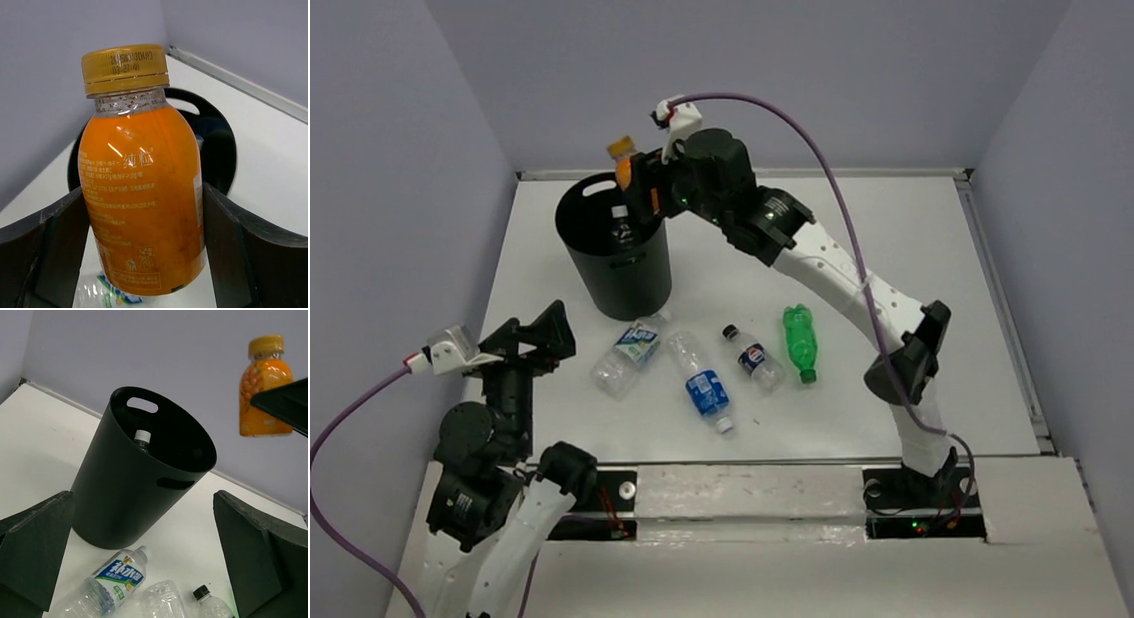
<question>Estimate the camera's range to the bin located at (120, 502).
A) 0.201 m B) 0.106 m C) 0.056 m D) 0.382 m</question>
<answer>D) 0.382 m</answer>
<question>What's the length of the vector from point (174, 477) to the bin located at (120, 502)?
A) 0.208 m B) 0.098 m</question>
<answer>B) 0.098 m</answer>
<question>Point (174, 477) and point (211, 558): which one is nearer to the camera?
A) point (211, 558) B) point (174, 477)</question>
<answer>B) point (174, 477)</answer>
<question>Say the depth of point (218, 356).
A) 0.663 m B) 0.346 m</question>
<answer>A) 0.663 m</answer>
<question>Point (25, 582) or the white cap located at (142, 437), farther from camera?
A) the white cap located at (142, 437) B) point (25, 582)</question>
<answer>A) the white cap located at (142, 437)</answer>
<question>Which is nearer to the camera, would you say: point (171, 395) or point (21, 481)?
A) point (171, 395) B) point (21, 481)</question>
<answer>B) point (21, 481)</answer>
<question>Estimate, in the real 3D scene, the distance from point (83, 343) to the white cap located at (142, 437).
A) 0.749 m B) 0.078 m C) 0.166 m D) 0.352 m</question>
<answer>D) 0.352 m</answer>
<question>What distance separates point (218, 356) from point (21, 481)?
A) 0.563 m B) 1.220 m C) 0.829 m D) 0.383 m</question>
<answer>A) 0.563 m</answer>
